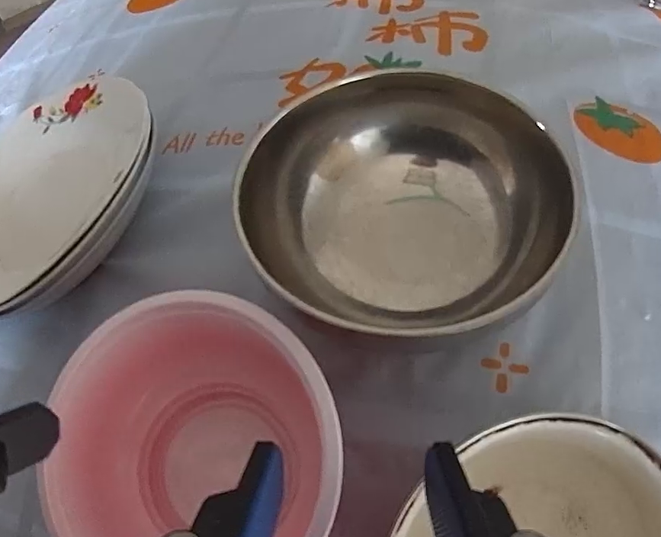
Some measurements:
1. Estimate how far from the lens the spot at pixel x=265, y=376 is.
Looks like 17.2 cm.
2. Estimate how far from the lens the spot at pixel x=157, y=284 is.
Looks like 23.3 cm.
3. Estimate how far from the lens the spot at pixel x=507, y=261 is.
Looks like 16.9 cm.
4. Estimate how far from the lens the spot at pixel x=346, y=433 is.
Looks like 17.9 cm.
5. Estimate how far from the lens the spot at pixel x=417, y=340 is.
Looks like 13.8 cm.
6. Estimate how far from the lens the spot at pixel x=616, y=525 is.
Looks like 12.6 cm.
